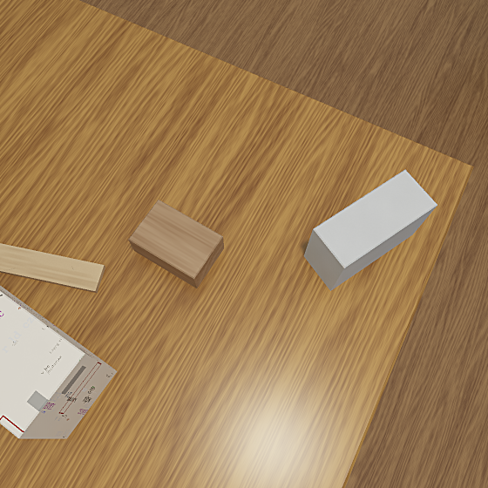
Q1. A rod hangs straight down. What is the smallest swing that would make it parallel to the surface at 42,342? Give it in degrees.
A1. 90

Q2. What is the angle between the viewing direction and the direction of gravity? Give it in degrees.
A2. 21

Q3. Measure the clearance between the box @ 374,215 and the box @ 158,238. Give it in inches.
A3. 2.3

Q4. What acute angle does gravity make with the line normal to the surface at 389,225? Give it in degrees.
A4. 0

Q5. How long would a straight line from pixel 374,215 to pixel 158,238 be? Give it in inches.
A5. 5.8

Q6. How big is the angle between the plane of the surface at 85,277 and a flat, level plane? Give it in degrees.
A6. 0

